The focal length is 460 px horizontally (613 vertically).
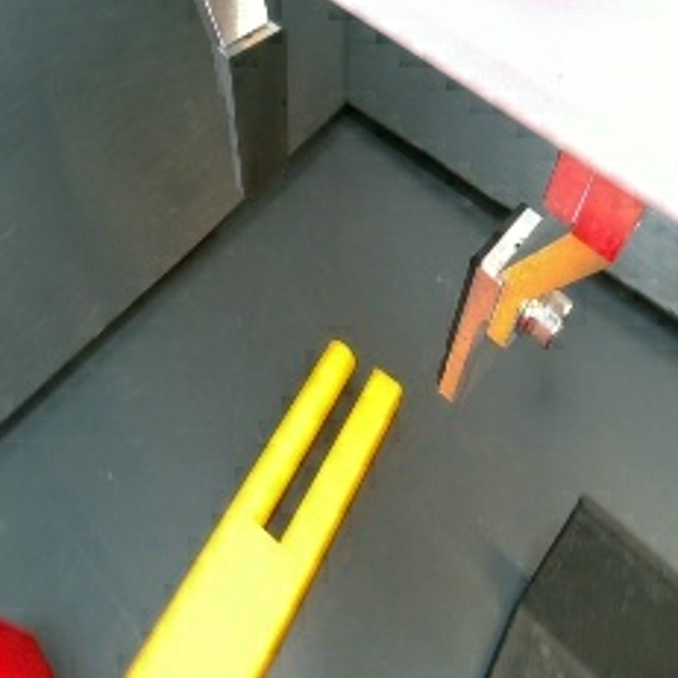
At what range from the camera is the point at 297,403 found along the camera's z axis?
0.674 ft

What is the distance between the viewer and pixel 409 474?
20.8 centimetres

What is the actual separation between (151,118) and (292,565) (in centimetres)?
18.3

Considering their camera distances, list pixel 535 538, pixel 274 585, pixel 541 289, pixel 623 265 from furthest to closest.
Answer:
pixel 623 265 > pixel 535 538 > pixel 274 585 > pixel 541 289

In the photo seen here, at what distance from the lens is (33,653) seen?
0.521 feet

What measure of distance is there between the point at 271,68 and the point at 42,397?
0.165 metres

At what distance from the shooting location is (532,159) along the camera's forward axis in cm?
26.9

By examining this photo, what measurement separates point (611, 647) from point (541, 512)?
0.047m

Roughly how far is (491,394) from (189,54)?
0.209m

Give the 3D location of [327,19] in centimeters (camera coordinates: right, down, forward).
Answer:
(-0.8, -15.9, 30.5)

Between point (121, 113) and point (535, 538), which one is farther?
point (121, 113)

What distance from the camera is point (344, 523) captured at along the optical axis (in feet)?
0.643

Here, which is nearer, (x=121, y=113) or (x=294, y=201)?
(x=121, y=113)

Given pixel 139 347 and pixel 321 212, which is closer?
pixel 139 347

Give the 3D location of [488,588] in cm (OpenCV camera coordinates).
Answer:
(6.1, 7.6, 18.7)

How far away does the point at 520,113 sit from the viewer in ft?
0.240

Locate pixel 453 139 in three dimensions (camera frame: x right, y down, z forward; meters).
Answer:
(0.070, -0.092, 0.287)

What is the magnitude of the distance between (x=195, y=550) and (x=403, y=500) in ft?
0.297

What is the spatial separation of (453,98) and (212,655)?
0.854 feet

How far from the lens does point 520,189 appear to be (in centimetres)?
27.2

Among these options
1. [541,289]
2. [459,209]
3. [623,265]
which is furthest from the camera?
[459,209]

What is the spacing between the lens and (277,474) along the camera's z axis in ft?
0.625

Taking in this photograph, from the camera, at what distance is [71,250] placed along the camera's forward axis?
216 millimetres
